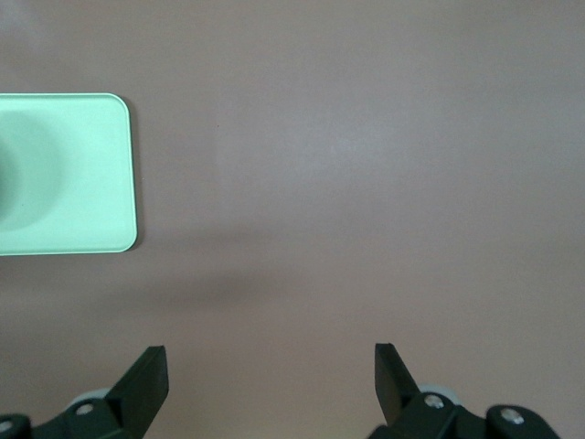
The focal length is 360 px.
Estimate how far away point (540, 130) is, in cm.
62.3
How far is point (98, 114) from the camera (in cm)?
58.4
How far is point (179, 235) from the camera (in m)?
0.616
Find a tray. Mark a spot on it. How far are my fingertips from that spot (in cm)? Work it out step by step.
Where the fingertips would meet: at (271, 349), depth ≈ 16.4 cm
Tray: at (66, 146), depth ≈ 58.8 cm
Forward = object depth - fingertip depth = 58.8 - 16.4 = 42.4 cm
Right of the fingertips ≈ -37.2 cm
Down from the fingertips ≈ -18.4 cm
Total distance = √(forward² + right² + down²) = √(42.4² + (-37.2)² + (-18.4)²) = 59.3 cm
